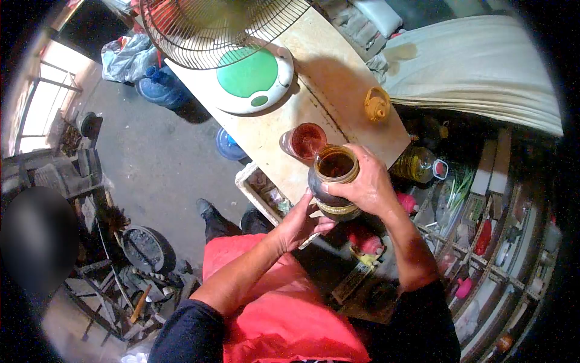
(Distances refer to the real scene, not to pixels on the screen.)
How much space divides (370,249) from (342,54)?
1.070m

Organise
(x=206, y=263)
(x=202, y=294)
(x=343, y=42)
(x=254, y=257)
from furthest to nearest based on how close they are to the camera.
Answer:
(x=206, y=263)
(x=343, y=42)
(x=254, y=257)
(x=202, y=294)

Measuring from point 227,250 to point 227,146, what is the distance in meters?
0.457

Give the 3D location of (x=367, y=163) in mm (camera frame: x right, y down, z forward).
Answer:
(137, -35, 286)

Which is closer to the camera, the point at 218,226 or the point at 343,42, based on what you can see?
the point at 343,42

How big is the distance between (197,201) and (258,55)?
950mm

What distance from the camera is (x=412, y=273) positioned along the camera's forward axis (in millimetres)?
269

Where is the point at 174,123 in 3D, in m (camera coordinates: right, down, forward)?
(-0.697, -0.385, 0.978)

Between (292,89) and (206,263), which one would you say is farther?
(206,263)

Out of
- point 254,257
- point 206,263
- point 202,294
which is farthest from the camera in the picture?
point 206,263

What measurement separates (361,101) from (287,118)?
0.878 feet

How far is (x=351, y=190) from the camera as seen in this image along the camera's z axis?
0.972 ft

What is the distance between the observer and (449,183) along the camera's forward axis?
40.43 inches

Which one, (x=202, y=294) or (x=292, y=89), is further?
(x=292, y=89)

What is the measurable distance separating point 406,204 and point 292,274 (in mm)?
1012

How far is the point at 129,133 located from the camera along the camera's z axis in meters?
0.904

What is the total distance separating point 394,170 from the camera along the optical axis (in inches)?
48.15

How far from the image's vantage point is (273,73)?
434 mm

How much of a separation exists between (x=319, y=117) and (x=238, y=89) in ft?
0.822

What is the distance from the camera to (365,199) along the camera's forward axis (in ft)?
0.919

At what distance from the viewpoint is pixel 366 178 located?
285mm

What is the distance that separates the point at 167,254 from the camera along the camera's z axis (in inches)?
42.26

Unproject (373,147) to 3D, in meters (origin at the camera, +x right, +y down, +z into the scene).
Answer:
(0.309, -0.130, 0.592)
